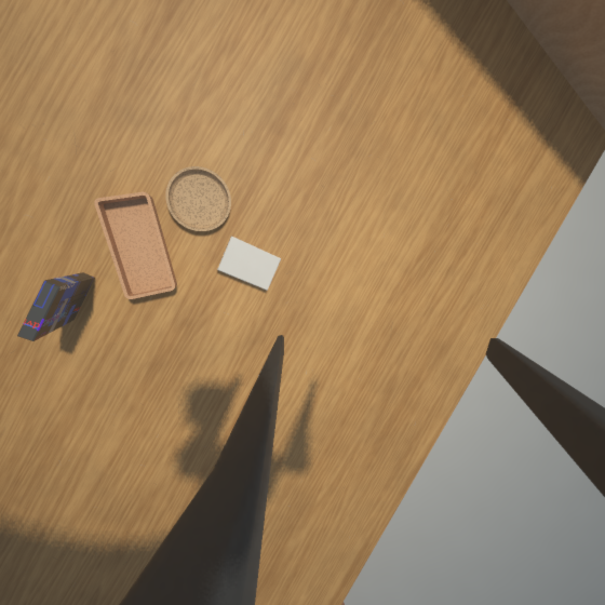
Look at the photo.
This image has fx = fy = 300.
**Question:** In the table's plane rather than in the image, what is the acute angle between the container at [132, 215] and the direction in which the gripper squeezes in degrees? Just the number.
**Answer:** 79

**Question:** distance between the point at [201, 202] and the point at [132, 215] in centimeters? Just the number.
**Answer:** 6.2

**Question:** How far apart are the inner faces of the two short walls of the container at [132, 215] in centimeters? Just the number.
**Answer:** 8.4

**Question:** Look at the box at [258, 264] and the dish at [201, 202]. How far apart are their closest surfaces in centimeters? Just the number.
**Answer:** 1.4

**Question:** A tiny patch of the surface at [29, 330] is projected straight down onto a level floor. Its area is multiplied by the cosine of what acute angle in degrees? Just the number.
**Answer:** 1

